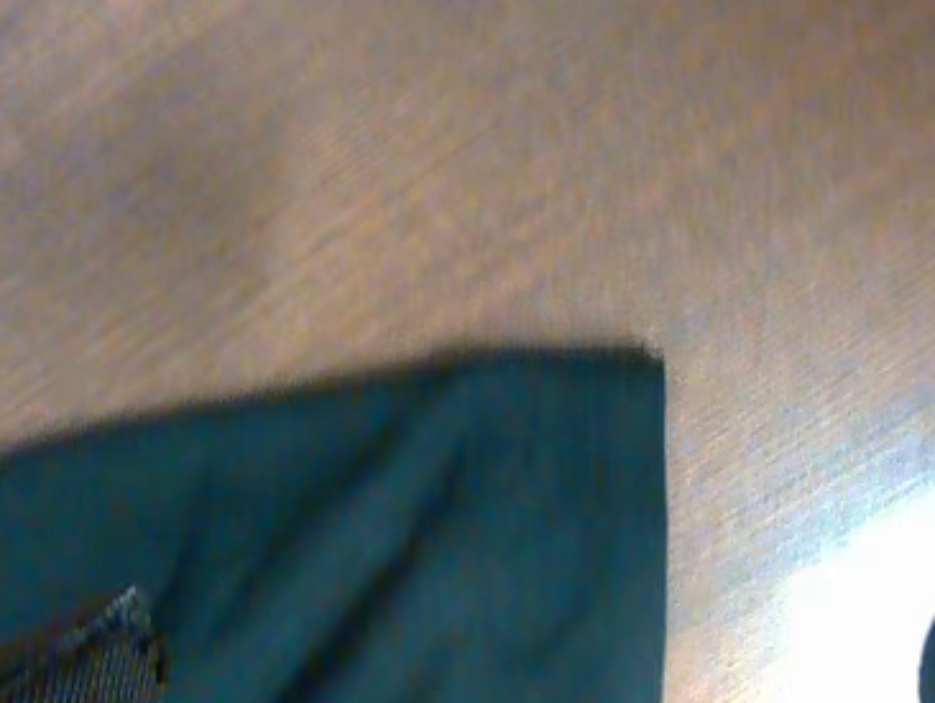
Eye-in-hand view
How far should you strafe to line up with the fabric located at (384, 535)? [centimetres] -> left: 5.4
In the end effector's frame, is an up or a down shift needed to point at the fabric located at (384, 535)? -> down
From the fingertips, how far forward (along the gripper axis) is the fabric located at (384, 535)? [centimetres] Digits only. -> 15.5
